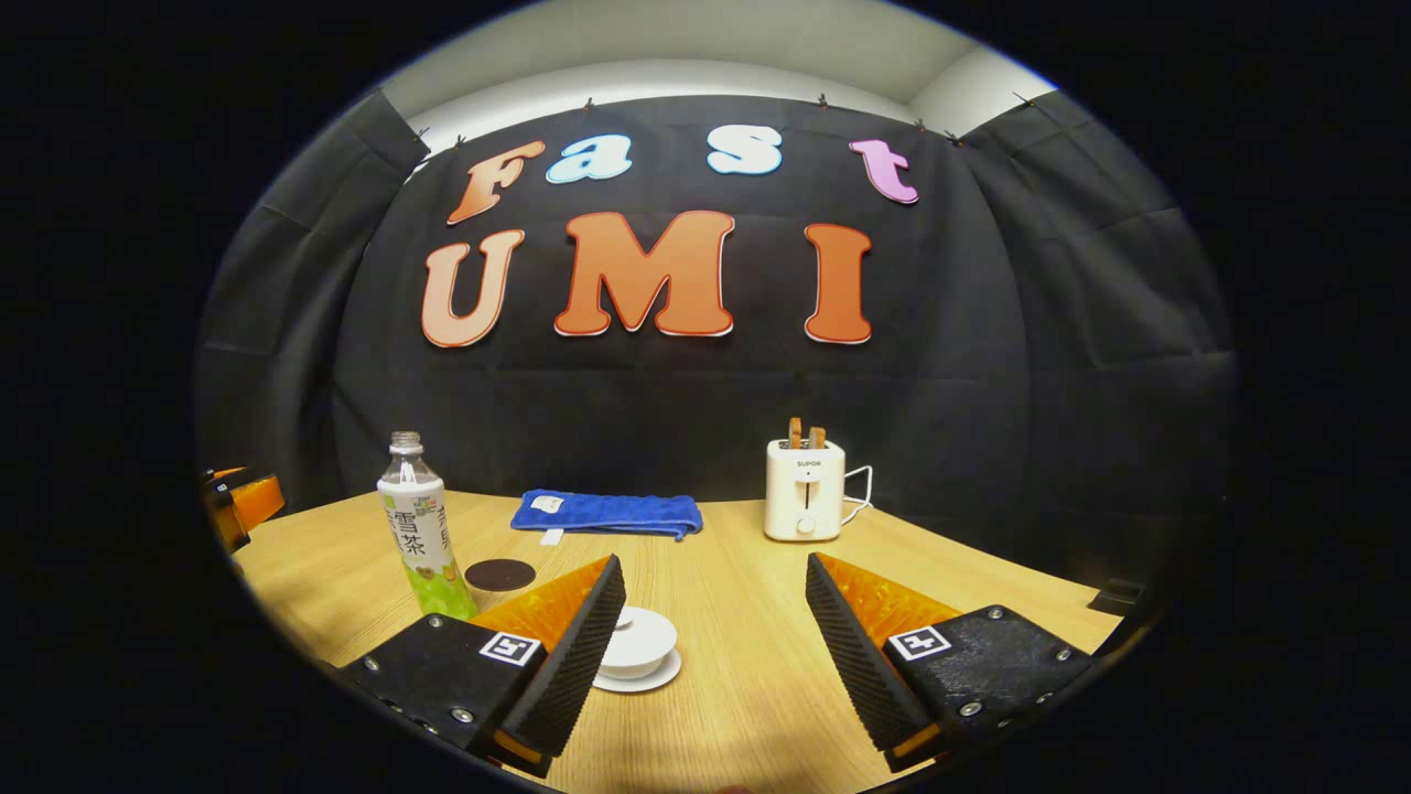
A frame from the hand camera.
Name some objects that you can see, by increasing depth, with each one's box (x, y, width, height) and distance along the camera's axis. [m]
white lidded bowl: [600, 607, 77, 72]; 0.176 m
dark round coaster: [464, 559, 72, 32]; 0.331 m
white toaster: [765, 440, 80, 101]; 0.489 m
blue towel: [510, 490, 192, 51]; 0.579 m
orange letter: [422, 229, 103, 118]; 0.639 m
light blue letter: [547, 135, 85, 49]; 0.666 m
orange letter: [554, 211, 180, 125]; 0.671 m
light blue letter: [707, 125, 75, 49]; 0.688 m
pink letter: [849, 140, 69, 64]; 0.710 m
orange letter: [805, 224, 67, 120]; 0.724 m

